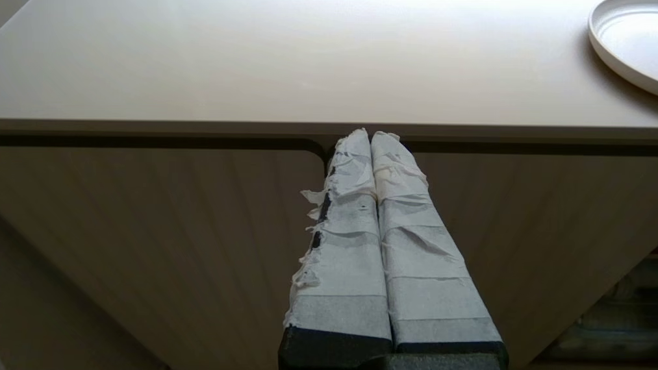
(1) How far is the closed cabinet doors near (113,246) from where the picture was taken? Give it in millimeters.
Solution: Its depth is about 588mm.
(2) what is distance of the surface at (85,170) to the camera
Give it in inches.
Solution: 18.1in from the camera.
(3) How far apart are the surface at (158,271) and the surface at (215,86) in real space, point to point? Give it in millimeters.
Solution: Straight line: 341mm.
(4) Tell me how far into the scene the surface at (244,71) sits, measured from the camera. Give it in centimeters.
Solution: It's about 44.4cm away.
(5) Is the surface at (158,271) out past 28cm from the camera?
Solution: Yes
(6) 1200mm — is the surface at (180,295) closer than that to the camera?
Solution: Yes
